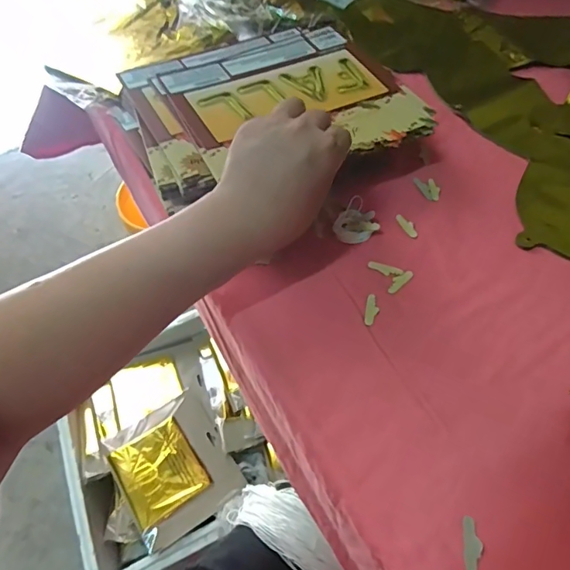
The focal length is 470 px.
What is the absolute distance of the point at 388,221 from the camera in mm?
394

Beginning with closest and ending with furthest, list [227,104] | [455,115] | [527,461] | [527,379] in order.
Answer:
[527,461] → [527,379] → [227,104] → [455,115]

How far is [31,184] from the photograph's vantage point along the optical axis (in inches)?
59.52

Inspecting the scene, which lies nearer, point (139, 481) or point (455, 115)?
point (455, 115)

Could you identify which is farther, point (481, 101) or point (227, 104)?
point (481, 101)

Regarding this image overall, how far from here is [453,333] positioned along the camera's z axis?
1.097 ft

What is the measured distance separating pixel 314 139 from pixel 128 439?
646 millimetres

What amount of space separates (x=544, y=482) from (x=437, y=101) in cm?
36.5

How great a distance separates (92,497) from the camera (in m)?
0.762

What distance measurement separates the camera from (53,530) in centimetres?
100.7

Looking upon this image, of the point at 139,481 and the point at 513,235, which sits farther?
the point at 139,481

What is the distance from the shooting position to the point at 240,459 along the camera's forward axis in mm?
754

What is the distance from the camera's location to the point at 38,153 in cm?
68.5

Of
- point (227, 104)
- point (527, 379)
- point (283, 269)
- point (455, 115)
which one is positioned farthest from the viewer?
point (455, 115)

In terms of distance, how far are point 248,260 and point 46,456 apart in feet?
3.223

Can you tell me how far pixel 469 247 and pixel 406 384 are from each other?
14.0 centimetres

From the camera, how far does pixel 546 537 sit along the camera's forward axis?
0.263 meters

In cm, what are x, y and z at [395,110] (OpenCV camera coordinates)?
(9.6, -15.2, 40.8)

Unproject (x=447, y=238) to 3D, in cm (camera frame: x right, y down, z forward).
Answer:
(13.5, -3.9, 39.0)

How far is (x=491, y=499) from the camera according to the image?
0.272 meters

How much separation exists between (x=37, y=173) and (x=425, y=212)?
1474mm

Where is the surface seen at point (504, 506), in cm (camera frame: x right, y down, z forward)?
(12.6, 12.7, 27.0)

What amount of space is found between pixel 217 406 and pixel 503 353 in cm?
57.8
